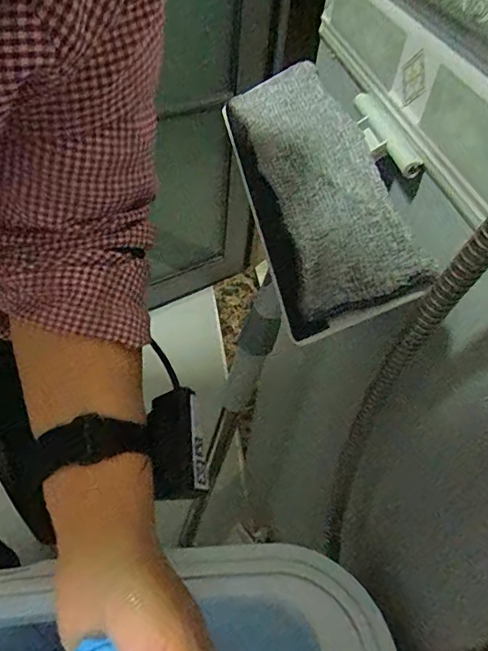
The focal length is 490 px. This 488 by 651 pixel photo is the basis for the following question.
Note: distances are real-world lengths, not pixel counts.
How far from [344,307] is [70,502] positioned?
0.185 metres

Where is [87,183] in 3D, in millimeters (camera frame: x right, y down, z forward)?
(-86, -78, 273)

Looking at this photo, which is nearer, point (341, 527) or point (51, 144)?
point (51, 144)

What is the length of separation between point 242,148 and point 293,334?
19.1cm

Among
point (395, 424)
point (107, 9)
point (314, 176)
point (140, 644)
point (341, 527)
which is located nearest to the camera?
point (107, 9)

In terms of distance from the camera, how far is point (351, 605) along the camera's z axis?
1.120 feet

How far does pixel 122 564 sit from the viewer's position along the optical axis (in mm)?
257

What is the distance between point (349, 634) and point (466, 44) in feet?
1.189

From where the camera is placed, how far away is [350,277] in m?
0.258

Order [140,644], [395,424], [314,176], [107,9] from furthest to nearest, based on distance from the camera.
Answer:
[395,424] > [314,176] > [140,644] > [107,9]

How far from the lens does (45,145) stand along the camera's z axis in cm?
25.1

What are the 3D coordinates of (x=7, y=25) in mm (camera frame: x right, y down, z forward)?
(-86, -109, 179)

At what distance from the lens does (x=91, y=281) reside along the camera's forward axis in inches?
11.68

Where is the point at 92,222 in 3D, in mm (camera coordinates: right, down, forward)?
(-90, -62, 294)

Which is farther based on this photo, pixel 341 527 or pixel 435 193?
pixel 341 527

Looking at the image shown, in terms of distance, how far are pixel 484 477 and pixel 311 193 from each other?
213 millimetres

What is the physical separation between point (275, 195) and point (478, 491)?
238mm

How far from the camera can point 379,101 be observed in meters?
0.355

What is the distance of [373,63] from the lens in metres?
0.362

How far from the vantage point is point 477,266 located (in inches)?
8.07

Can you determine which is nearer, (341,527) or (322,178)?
(322,178)

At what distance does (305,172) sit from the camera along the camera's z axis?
33.0 cm

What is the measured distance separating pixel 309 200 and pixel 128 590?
242 mm
